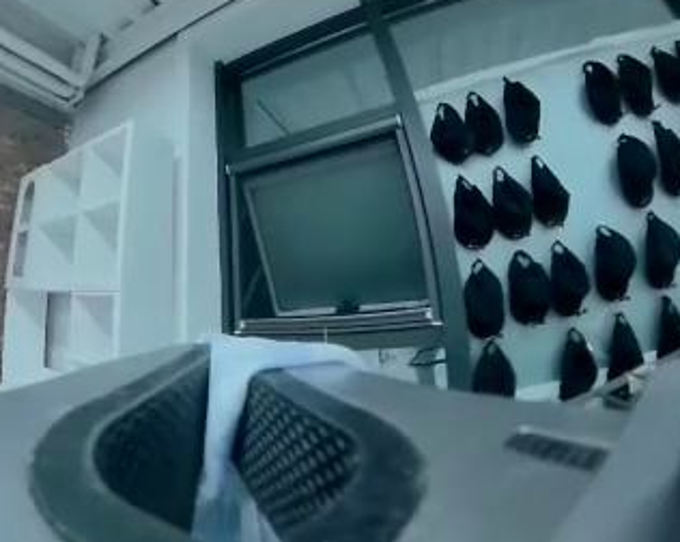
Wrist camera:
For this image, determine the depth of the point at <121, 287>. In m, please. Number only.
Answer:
0.89
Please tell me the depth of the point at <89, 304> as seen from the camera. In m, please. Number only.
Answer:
1.00
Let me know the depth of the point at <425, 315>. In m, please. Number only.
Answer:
1.26
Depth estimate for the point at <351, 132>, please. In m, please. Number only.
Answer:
1.33
